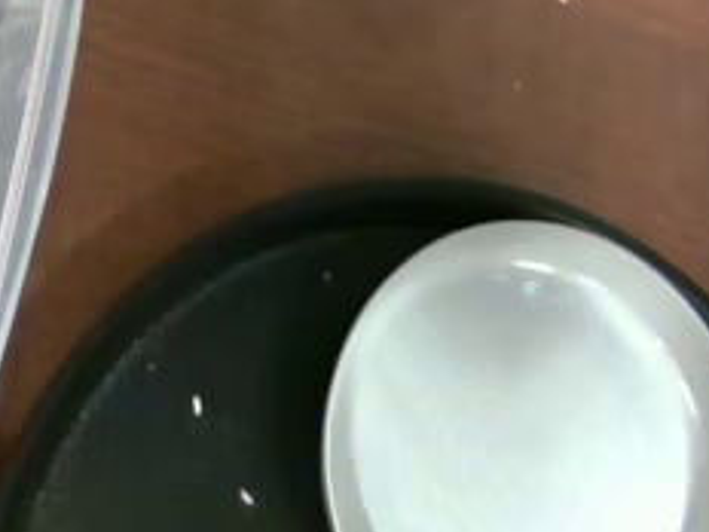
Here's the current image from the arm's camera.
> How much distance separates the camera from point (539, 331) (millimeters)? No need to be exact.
425 mm.
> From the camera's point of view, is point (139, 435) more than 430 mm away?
No.
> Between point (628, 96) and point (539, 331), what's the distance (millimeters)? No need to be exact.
131 mm.
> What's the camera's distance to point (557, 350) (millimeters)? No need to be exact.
426 mm.
